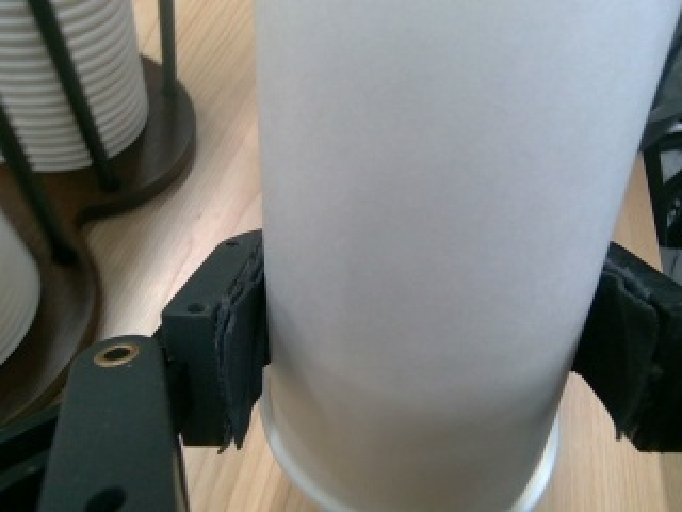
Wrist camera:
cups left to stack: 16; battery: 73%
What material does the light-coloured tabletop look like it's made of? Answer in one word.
Wood
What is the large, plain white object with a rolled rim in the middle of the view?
It is a white paper cup held upside down.
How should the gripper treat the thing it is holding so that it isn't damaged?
It should grip gently, because squeezing too hard could crush the thin sides.
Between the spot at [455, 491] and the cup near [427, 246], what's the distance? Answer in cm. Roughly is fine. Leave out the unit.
5
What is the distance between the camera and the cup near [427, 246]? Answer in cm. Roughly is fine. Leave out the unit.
6
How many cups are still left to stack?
There are 16 cups left to stack.
